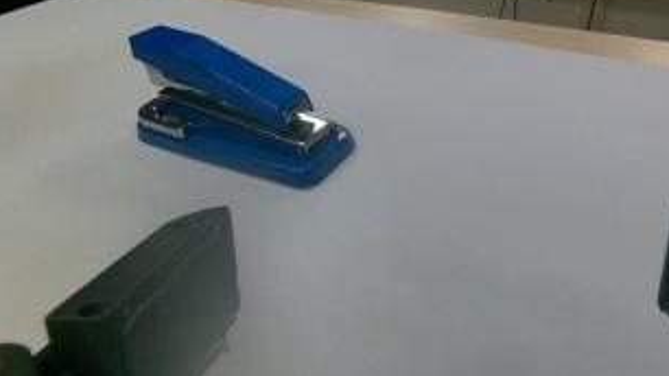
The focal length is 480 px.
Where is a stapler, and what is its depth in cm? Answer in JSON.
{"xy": [228, 114], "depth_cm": 26.1}
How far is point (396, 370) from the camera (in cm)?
16.6
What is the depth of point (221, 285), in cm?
8.5
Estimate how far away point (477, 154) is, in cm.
26.2
